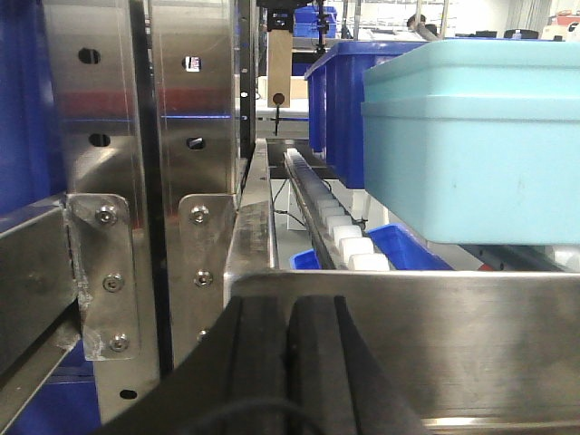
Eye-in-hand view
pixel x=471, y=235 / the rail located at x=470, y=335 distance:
110 mm.
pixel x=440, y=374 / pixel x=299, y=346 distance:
155 mm.
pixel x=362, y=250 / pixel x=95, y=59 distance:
205 mm.
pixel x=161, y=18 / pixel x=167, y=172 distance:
93 mm.
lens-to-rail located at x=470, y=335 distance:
214 mm.
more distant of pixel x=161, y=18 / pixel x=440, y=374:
Pixel x=161, y=18.
